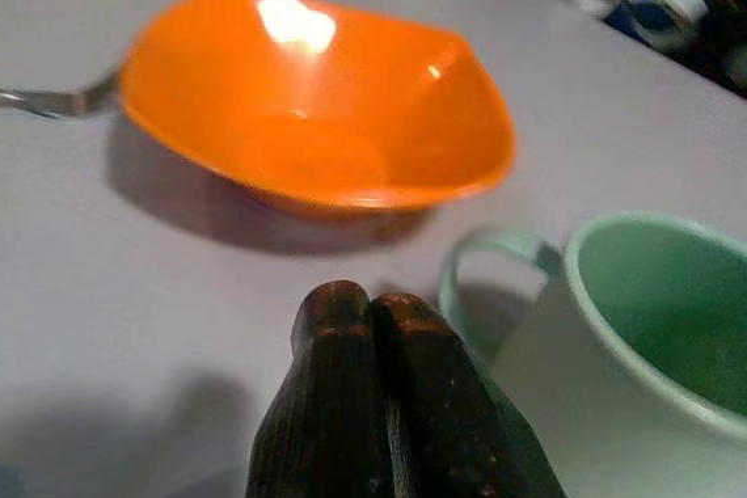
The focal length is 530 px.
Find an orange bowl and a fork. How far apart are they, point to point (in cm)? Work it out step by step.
Orange bowl: pixel (323, 105), depth ≈ 32.0 cm
Fork: pixel (93, 98), depth ≈ 29.3 cm
Offset across the image ≈ 12.7 cm
Depth offset = 32.0 − 29.3 = 2.7 cm
Distance = √(offset across the image² + depth offset²) = √(12.7² + 2.7²) = 13.0 cm
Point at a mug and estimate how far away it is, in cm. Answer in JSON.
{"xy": [623, 364], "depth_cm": 13.7}
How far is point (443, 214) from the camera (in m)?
0.292
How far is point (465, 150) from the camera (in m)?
0.267
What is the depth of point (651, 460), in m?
0.147
